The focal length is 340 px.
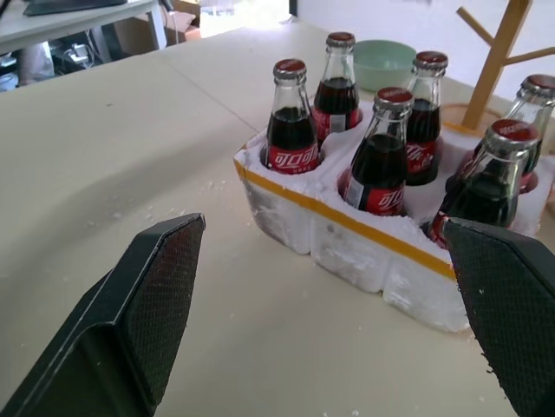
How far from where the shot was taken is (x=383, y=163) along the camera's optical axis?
0.865ft

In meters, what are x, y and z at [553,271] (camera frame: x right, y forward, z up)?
(0.054, 0.065, -0.012)

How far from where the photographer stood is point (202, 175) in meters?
0.480

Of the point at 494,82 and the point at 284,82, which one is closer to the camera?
the point at 284,82

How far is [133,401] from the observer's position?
6.4cm

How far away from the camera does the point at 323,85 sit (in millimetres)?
351

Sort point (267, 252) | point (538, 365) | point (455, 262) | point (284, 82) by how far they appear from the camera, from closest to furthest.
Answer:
point (538, 365) → point (455, 262) → point (284, 82) → point (267, 252)

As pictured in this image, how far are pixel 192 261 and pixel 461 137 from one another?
32.7 centimetres

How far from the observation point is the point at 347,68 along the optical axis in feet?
1.117

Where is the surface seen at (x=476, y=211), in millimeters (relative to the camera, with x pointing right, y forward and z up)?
(145, 242, -3)

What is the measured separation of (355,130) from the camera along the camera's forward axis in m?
0.363

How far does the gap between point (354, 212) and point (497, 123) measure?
115 millimetres

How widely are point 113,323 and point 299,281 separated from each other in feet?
0.996

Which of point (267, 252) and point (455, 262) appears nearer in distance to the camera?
point (455, 262)

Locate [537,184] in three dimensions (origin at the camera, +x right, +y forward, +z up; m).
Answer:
(0.235, 0.301, 0.021)

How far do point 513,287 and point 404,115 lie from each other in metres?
0.201

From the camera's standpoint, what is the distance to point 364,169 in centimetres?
27.0

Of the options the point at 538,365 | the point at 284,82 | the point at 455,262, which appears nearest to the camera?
the point at 538,365

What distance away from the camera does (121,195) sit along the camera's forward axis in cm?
45.6

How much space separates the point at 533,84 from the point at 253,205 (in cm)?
25.9

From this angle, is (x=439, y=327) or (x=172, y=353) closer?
(x=172, y=353)

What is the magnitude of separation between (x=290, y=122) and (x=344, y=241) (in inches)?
4.44

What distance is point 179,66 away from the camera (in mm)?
718
